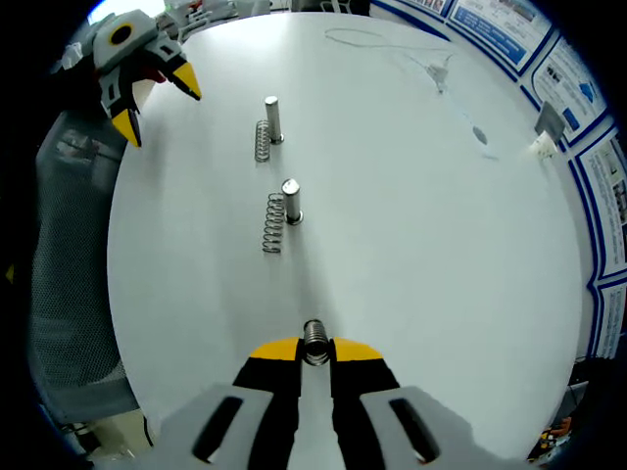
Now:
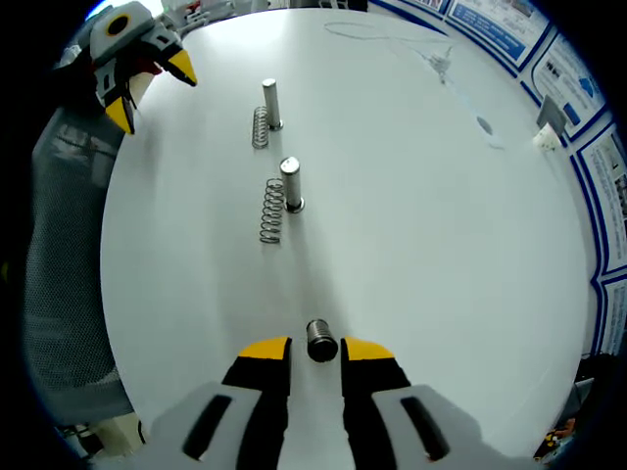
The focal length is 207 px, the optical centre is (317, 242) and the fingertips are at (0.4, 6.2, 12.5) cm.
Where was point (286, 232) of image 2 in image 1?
[287, 242]
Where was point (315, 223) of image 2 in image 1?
[313, 233]
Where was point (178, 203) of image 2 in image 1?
[184, 212]
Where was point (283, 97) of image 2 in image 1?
[284, 110]
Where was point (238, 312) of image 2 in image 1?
[243, 316]
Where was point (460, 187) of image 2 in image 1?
[452, 199]
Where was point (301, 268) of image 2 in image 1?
[300, 275]
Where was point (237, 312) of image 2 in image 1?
[242, 316]
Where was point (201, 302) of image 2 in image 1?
[208, 306]
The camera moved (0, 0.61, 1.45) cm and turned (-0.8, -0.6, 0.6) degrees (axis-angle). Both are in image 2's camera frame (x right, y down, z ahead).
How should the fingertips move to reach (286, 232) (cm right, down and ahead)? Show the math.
Match in image 1: (287, 242)
Lens distortion: small
Corrected for the turn = (287, 242) rotated by (0.8, 0.6, -0.6) degrees = (289, 239)
Shift in y = 239 − 232 = 7 px, too small to triangulate
Depth by eye ≈ 16.1 cm
Right of the camera = (x − centre x) × depth / focal length = (286 − 317) × 16.1 / 207 = -2.4 cm
Down from the camera = (y − centre y) × depth / focal length = (232 − 242) × 16.1 / 207 = -0.8 cm
From the fingertips = (right, down, depth) − fingertips = (-2.4, -0.8, 16.1) − (0.4, 6.2, 12.5) = (-2.8, -7.0, 3.6) cm
Would closing now pinch that exact spot? no
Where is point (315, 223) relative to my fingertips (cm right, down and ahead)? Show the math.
Match in image 1: (313, 233)
Lens distortion: small
Corrected for the turn = (313, 233) rotated by (0.8, 0.6, -0.6) degrees = (315, 230)
Shift in y = 230 − 223 = 7 px, too small to triangulate
Depth by eye ≈ 16.4 cm
Right of the camera = (x − centre x) × depth / focal length = (315 − 317) × 16.4 / 207 = -0.2 cm
Down from the camera = (y − centre y) × depth / focal length = (223 − 242) × 16.4 / 207 = -1.5 cm
From the fingertips = (right, down, depth) − fingertips = (-0.2, -1.5, 16.4) − (0.4, 6.2, 12.5) = (-0.6, -7.7, 3.9) cm
Would closing now pinch that exact spot? no
